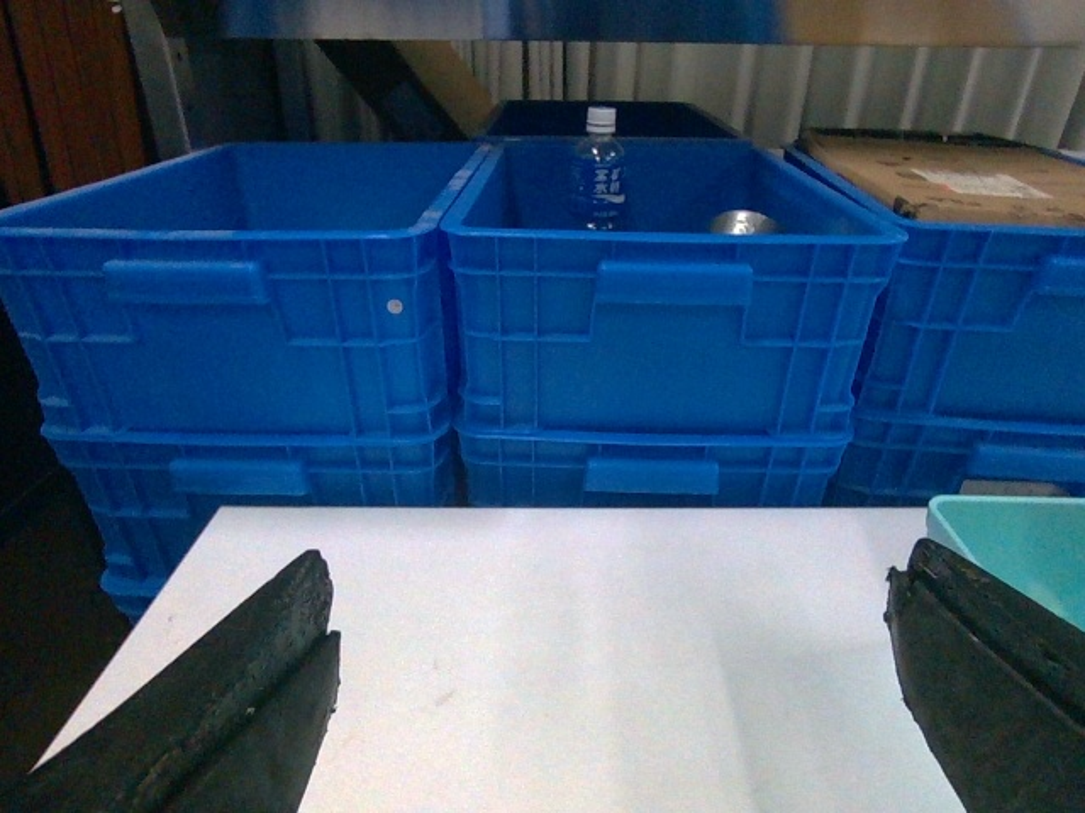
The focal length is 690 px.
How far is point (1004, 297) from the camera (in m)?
0.509
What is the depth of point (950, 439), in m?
0.567
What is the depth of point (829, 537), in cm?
50.8
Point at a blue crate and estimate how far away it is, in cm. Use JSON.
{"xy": [662, 326], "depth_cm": 48.6}
